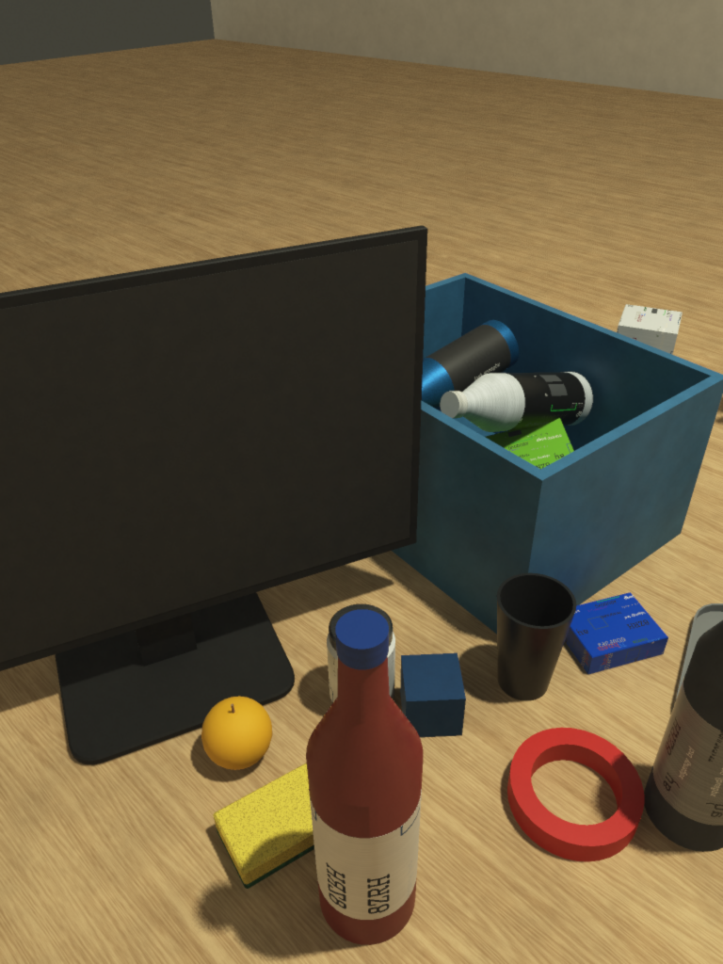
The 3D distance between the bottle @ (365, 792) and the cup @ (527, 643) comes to 0.28 m.
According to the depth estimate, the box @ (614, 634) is 0.79 m from the camera.
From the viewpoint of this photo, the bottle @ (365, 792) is 0.46 m away.
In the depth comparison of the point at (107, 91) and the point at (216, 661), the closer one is the point at (216, 661).
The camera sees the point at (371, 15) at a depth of 4.28 m.
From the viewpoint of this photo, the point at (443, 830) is 0.65 m away.
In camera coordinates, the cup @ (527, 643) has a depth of 0.69 m.
